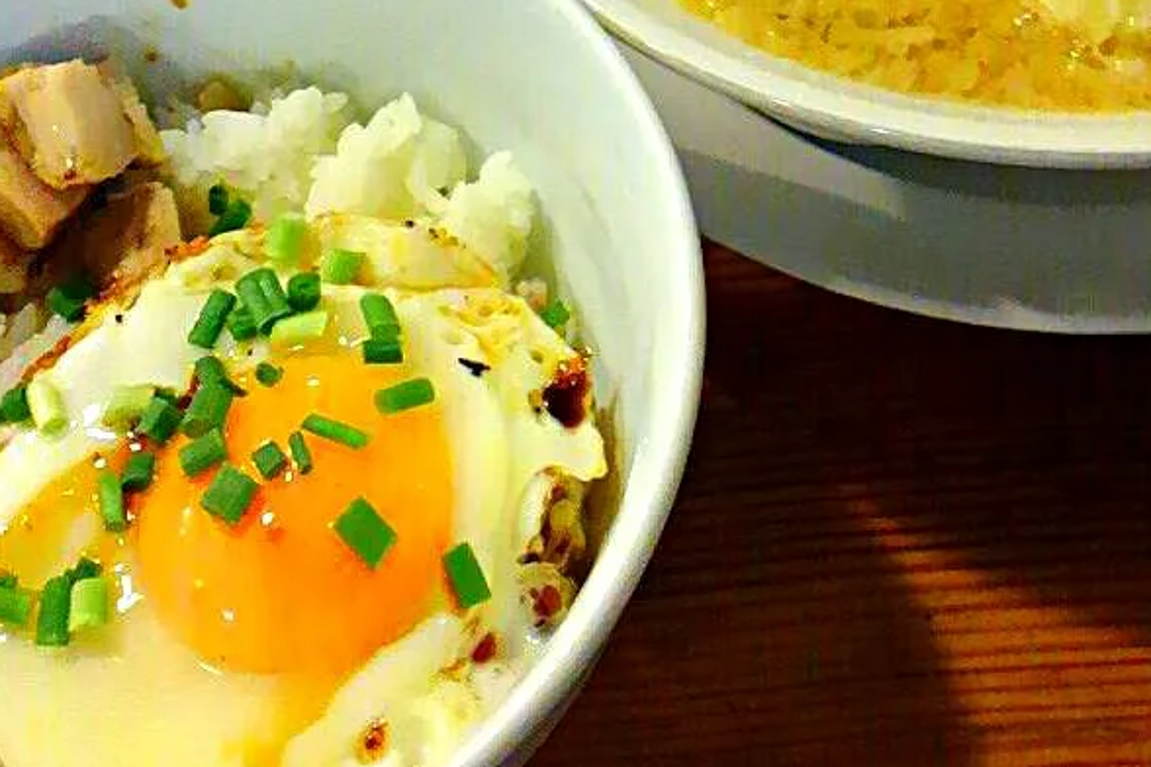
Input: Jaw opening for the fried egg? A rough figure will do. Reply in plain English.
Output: Just about 93 mm.
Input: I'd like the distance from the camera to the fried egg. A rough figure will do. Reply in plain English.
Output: The camera is 366 mm from the fried egg.
